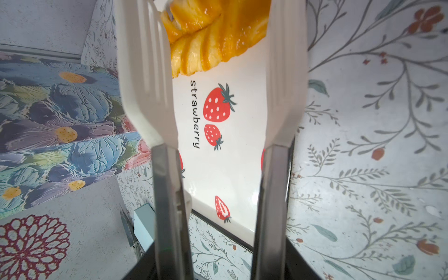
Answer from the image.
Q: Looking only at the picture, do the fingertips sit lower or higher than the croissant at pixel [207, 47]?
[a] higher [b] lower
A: b
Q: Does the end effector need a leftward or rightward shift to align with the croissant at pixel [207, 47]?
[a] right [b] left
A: b
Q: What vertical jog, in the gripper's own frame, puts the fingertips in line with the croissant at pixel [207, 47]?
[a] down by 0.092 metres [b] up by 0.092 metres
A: b
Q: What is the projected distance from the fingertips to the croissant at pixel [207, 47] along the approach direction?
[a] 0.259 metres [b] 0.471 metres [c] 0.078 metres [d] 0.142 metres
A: d
